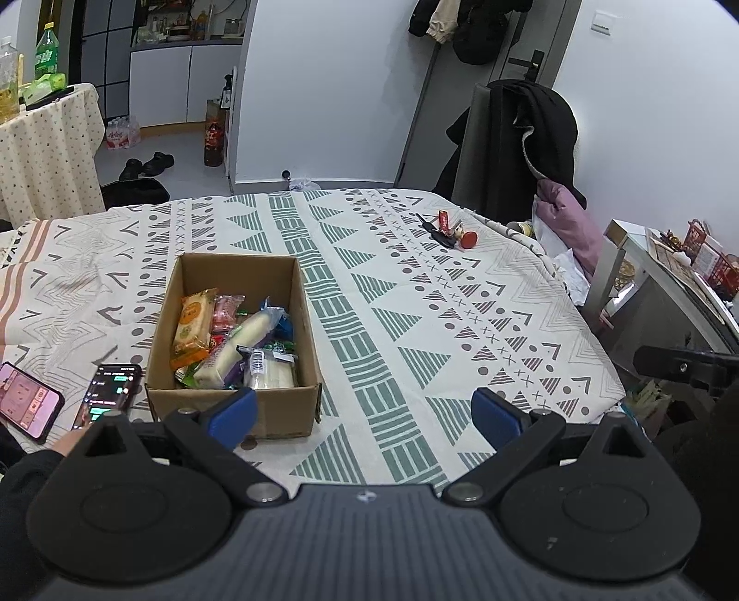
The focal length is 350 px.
Input: Please give distance of pixel (x=381, y=26) from pixel (x=318, y=223). Report lengths in millimeters. Tell me briefly.
Output: Close to 1322 mm.
Input: Does pixel (x=276, y=266) lie farther from the camera than pixel (x=318, y=223)?
Output: no
Input: Pixel (x=259, y=137) or pixel (x=648, y=203): which one is farther away from the camera? Tell me briefly.
Output: Pixel (x=259, y=137), I'd say.
Input: Check if pixel (x=381, y=26) is closer to camera than pixel (x=637, y=144).
Output: no
